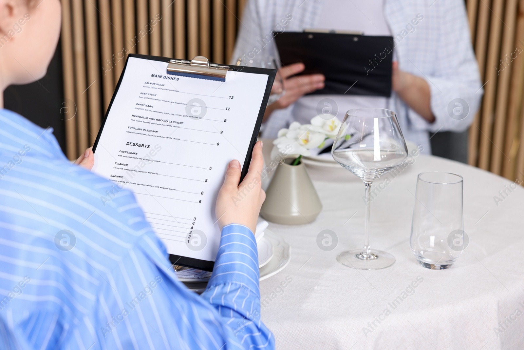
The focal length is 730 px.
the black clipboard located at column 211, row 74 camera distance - 100 centimetres.
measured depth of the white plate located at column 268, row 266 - 100 centimetres.
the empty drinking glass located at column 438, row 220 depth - 101 centimetres.
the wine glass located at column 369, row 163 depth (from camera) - 101 centimetres.
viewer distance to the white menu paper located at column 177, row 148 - 97 centimetres.
